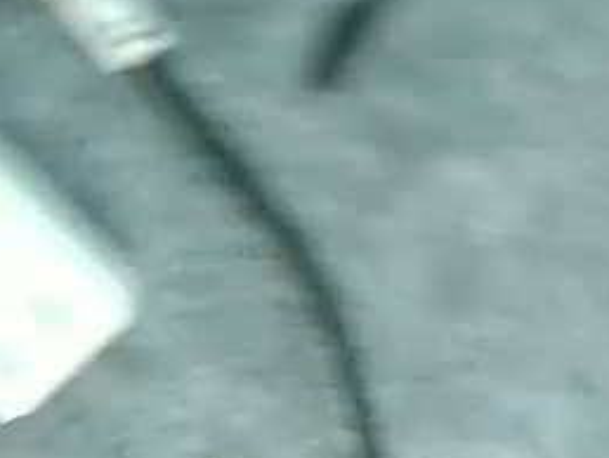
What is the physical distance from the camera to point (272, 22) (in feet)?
0.59

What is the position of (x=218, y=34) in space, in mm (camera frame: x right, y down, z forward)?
(-14, -32, 179)

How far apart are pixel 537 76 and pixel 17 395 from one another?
0.334ft

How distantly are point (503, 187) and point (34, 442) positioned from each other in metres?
0.10

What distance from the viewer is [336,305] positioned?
191mm

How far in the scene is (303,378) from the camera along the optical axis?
0.634 ft

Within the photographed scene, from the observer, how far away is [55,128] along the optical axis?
0.18m

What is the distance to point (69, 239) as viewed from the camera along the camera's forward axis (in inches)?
6.73

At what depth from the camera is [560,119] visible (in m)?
0.19

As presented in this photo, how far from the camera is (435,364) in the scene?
194mm

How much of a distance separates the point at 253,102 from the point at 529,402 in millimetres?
76

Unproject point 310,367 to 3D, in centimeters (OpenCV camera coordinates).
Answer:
(0.1, 2.5, 19.3)

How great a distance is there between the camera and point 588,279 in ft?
0.63

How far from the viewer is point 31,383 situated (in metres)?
0.17

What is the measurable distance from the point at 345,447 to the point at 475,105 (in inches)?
2.64

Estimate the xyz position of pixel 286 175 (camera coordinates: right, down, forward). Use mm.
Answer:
(-3, -9, 185)

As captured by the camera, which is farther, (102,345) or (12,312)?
(102,345)

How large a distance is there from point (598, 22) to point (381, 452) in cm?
8.6
